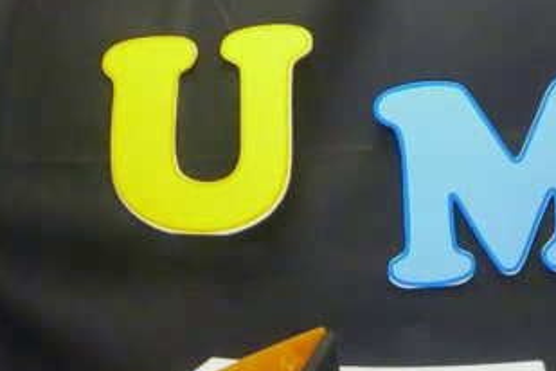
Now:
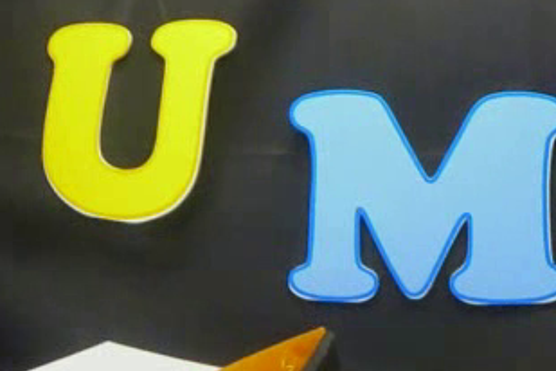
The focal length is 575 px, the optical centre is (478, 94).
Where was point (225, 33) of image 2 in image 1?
[300, 36]
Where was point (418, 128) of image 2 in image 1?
[499, 112]
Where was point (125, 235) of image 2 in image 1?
[210, 248]
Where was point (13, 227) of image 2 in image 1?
[82, 254]
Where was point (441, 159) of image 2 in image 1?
[524, 139]
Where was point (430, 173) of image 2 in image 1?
[516, 154]
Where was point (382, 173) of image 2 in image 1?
[470, 158]
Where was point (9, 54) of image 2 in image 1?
[57, 76]
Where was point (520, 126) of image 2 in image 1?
out of view
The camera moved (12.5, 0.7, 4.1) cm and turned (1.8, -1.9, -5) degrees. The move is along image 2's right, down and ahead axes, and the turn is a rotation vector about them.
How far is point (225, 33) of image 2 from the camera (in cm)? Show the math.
In image 1: (300, 36)
Lens distortion: too large to triangulate
Depth by eye ~ 69.9 cm
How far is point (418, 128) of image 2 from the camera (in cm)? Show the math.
In image 1: (499, 112)
Lens distortion: small
Corrected for the turn = (499, 112) rotated by (-1.8, 1.9, 5) degrees = (516, 133)
Shift in x = 516 - 418 = 98 px
Pixels from centre = 516 - 478 = 38 px
Depth = (focal length * move right - pixels from centre * move ahead) / shift = (575 * 12.5 - 38 * 4.1) / 98 = (7187.5 - 155.8) / 98 = 7031.7 / 98 = 71.8 cm
